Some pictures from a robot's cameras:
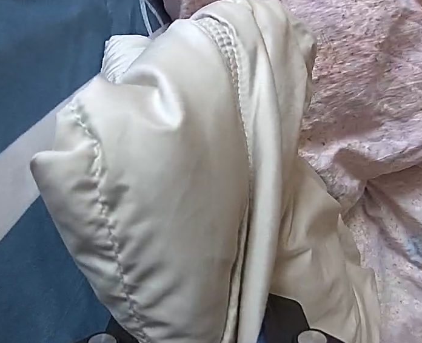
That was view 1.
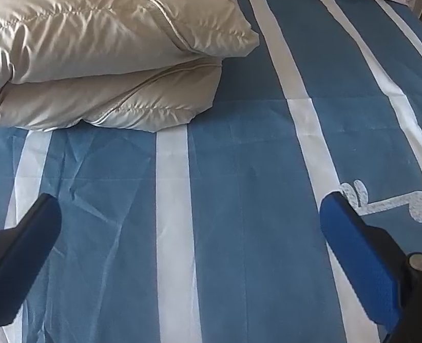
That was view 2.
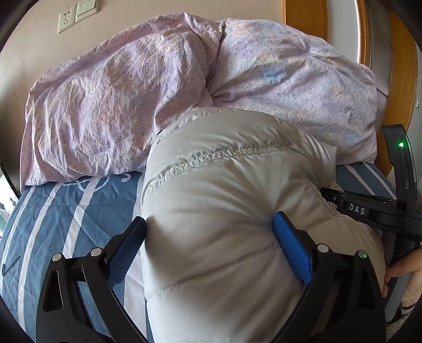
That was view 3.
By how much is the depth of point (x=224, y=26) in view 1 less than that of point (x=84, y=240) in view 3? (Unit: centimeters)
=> 7.5 cm
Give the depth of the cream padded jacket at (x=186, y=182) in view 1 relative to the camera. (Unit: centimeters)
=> Roughly 7.6 cm
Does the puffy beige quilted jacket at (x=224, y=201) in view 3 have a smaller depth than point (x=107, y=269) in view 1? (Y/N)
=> N
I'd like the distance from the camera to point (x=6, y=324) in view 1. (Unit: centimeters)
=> Roughly 12.7 cm
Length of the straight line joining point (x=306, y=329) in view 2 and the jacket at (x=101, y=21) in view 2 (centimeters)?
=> Roughly 26.5 cm
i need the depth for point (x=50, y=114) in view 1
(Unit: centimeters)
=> Roughly 18.1 cm
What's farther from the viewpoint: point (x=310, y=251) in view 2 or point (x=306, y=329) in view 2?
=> Point (x=310, y=251) in view 2
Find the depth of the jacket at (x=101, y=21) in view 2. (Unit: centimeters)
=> Roughly 19.1 cm
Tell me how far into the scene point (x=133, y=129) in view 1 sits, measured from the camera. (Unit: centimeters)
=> Roughly 7.3 cm
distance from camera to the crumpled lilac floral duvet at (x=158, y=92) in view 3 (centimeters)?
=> Roughly 24.9 cm
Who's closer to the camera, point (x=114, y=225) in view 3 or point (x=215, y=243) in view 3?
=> Point (x=215, y=243) in view 3
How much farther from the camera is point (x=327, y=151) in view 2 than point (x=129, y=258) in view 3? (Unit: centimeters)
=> 20.0 cm
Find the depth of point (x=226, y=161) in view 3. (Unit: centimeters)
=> Roughly 12.4 cm
